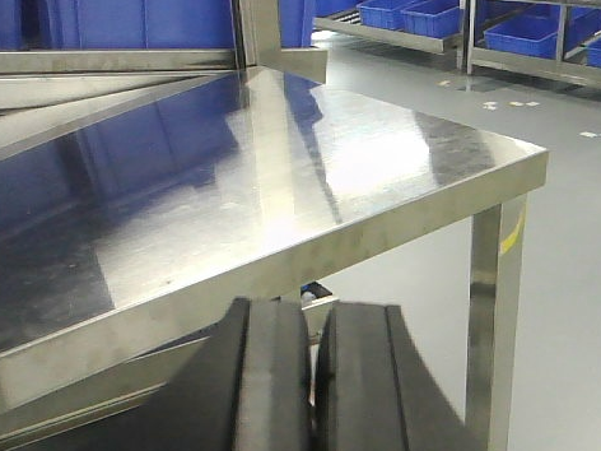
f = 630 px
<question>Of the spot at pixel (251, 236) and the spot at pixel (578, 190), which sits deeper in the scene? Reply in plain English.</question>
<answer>Of the spot at pixel (251, 236) and the spot at pixel (578, 190), the one farther from the camera is the spot at pixel (578, 190).</answer>
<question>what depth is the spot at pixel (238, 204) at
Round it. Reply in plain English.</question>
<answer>Seen from the camera, the spot at pixel (238, 204) lies at a depth of 0.49 m.</answer>
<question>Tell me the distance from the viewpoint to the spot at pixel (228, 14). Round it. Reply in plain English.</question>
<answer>Seen from the camera, the spot at pixel (228, 14) lies at a depth of 0.98 m.</answer>
